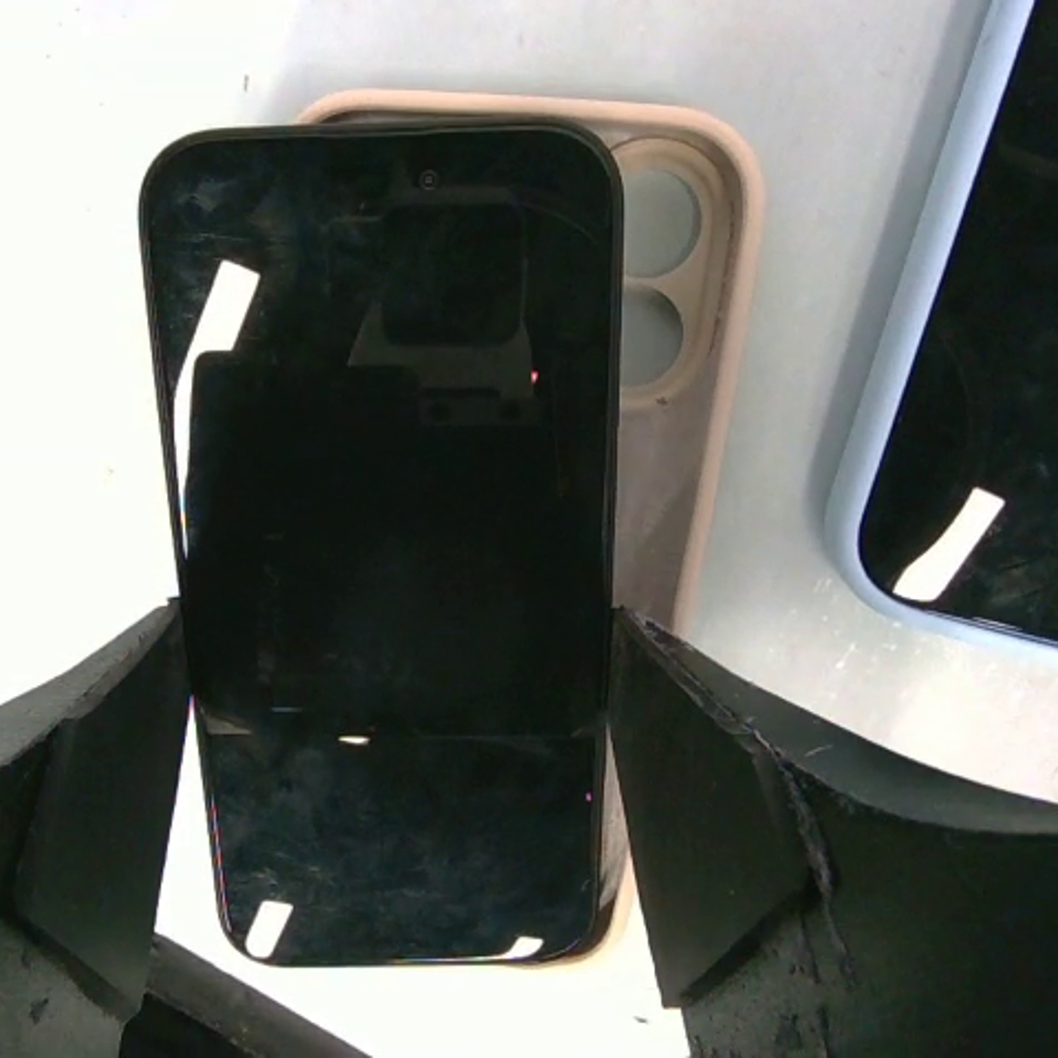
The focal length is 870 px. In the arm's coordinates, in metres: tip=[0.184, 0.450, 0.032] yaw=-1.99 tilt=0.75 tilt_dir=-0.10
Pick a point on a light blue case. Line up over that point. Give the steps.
Light blue case: at (913, 305)
Going straight down, the gripper lands at: (401, 631)
Offset right in the image ≈ 0.077 m
Offset up in the image ≈ 0.053 m
Image right, in the arm's axes = (cos(yaw), sin(yaw)) = (cos(-1.99), sin(-1.99)) = (-0.407, -0.913)
Image up, in the arm's axes = (-sin(yaw), cos(yaw)) = (0.913, -0.407)
Move = offset right * image right + offset up * image up = 0.077 * (-0.407, -0.913) + 0.053 * (0.913, -0.407) = (0.017, -0.092) m
Target = tip + move = (0.184, 0.450) + (0.017, -0.092) = (0.201, 0.358) m
Length of the move = sqrt(0.017^2 + (-0.092)^2) = 0.094 m
Lined up to begin with (within 0.02 m)? 0.094 >= 0.02, so no
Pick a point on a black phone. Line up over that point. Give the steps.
Black phone: at (391, 530)
Going straight down, the gripper lands at: (401, 631)
Offset right in the image ≈ 0.001 m
Offset up in the image ≈ 0.019 m
Image right, in the arm's axes = (cos(yaw), sin(yaw)) = (cos(-1.99), sin(-1.99)) = (-0.407, -0.913)
Image up, in the arm's axes = (-sin(yaw), cos(yaw)) = (0.913, -0.407)
Move = offset right * image right + offset up * image up = 0.001 * (-0.407, -0.913) + 0.019 * (0.913, -0.407) = (0.017, -0.009) m
Target = tip + move = (0.184, 0.450) + (0.017, -0.009) = (0.201, 0.441) m
Length of the move = sqrt(0.017^2 + (-0.009)^2) = 0.019 m
Lined up to begin with (within 0.02 m)? 0.019 < 0.02, so yes
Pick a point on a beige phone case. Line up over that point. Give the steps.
Beige phone case: at (686, 331)
Going straight down, the gripper lands at: (401, 631)
Offset right in the image ≈ 0.046 m
Offset up in the image ≈ 0.050 m
Image right, in the arm's axes = (cos(yaw), sin(yaw)) = (cos(-1.99), sin(-1.99)) = (-0.407, -0.913)
Image up, in the arm's axes = (-sin(yaw), cos(yaw)) = (0.913, -0.407)
Move = offset right * image right + offset up * image up = 0.046 * (-0.407, -0.913) + 0.050 * (0.913, -0.407) = (0.027, -0.062) m
Target = tip + move = (0.184, 0.450) + (0.027, -0.062) = (0.211, 0.388) m
Length of the move = sqrt(0.027^2 + (-0.062)^2) = 0.068 m
Lined up to begin with (within 0.02 m)? 0.068 >= 0.02, so no
